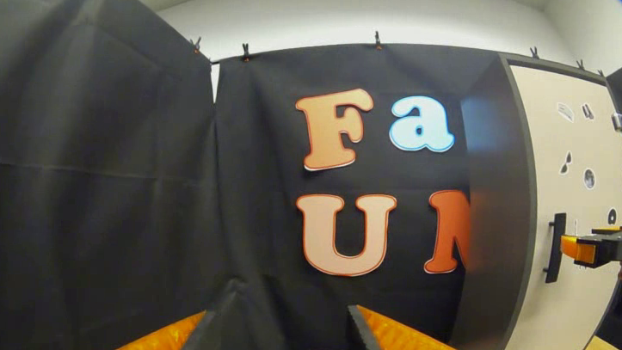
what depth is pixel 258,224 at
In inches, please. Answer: It's about 38.9 in away.
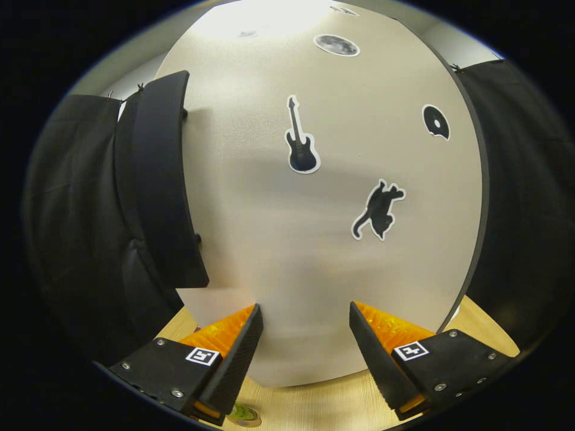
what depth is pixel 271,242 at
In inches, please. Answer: It's about 5.5 in away.
